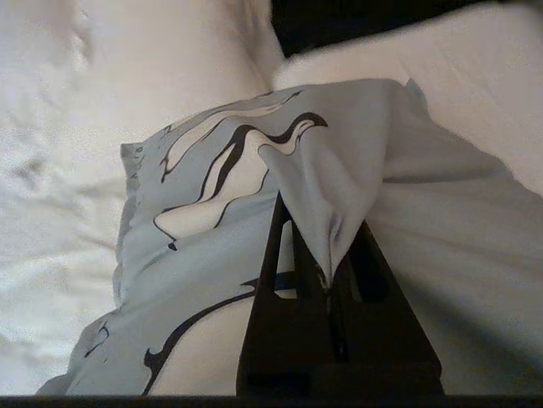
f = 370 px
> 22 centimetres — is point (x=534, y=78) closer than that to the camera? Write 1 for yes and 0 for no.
0
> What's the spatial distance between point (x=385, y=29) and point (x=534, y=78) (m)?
approx 0.283 metres
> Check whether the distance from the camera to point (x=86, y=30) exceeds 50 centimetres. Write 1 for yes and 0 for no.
1
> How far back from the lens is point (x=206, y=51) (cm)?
Maybe 67.1 centimetres.
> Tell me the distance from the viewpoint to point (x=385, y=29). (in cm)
67.6 centimetres, roughly.
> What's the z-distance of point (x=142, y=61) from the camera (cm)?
It's 65.5 centimetres away.
